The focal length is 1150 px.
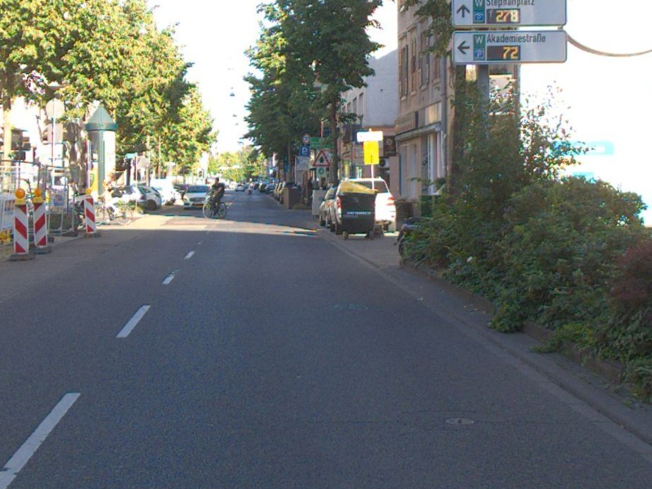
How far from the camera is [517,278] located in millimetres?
14217

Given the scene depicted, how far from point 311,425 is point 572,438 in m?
1.64

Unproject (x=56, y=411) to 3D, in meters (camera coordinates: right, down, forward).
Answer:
(-1.85, 1.08, 7.86)

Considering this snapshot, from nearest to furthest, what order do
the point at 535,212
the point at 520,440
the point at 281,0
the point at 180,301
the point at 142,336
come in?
the point at 520,440, the point at 142,336, the point at 535,212, the point at 180,301, the point at 281,0

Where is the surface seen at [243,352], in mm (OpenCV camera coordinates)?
(-757, 943, 10601)

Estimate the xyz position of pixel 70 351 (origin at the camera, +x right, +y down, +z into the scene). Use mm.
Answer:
(-2388, 950, 10704)

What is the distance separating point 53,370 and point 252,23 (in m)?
36.7

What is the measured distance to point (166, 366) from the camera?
980 centimetres

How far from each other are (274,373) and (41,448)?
302cm

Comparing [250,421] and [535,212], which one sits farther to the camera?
[535,212]

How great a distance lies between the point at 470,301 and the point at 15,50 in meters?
23.7

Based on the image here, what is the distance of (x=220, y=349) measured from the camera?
431 inches

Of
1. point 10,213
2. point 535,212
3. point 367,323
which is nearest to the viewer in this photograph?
point 367,323

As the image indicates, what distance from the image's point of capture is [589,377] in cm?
935

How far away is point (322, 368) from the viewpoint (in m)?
9.73

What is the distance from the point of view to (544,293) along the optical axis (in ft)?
38.9

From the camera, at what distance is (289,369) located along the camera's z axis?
9.76m

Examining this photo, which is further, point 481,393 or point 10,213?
point 10,213

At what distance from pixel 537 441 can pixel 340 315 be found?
6701 mm

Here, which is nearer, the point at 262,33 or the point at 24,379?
the point at 24,379

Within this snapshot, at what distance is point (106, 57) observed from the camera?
3576cm

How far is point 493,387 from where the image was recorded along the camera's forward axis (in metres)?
8.96

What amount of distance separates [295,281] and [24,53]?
17.8 metres
